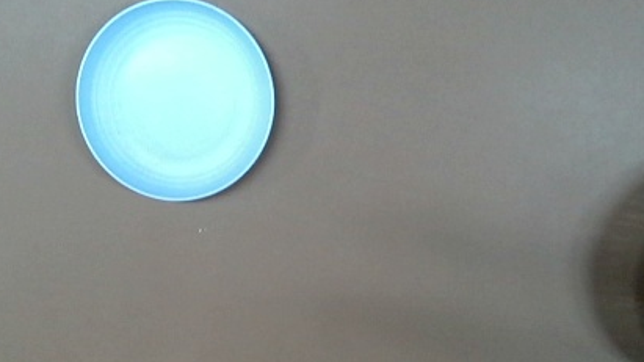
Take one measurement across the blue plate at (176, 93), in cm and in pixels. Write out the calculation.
Real span ≈ 19.7 cm
Edge pixels: (77, 98), (273, 98)
Span in pixels = 273 - 77 = 196 px
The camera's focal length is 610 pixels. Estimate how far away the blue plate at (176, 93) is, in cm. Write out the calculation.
Depth = focal length × real span / span in pixels = 610 × 19.7 / 196 = 61.3 cm
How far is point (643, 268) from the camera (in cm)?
63.5
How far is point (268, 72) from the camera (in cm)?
59.4
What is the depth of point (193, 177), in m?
0.624
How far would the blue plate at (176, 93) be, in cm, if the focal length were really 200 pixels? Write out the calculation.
Depth = focal length × real span / span in pixels = 200 × 19.7 / 196 = 20.1 cm
